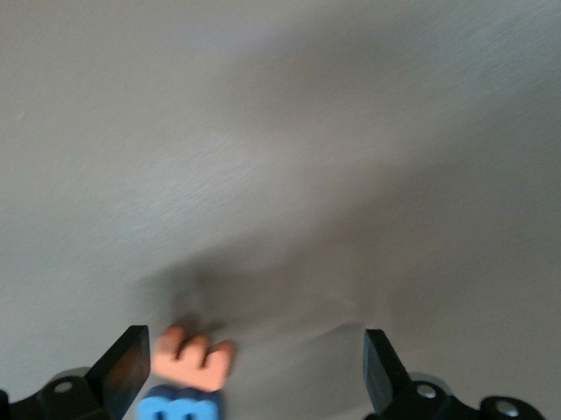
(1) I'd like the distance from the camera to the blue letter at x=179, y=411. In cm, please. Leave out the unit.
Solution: 16.5
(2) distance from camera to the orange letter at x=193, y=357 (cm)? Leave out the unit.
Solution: 15.8
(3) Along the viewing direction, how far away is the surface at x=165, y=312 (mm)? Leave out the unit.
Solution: 163
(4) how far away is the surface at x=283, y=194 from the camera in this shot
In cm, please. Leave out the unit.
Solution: 14.8
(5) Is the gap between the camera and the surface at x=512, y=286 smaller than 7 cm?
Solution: nope
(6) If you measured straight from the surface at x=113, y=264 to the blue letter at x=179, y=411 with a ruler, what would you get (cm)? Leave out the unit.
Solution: 7.3
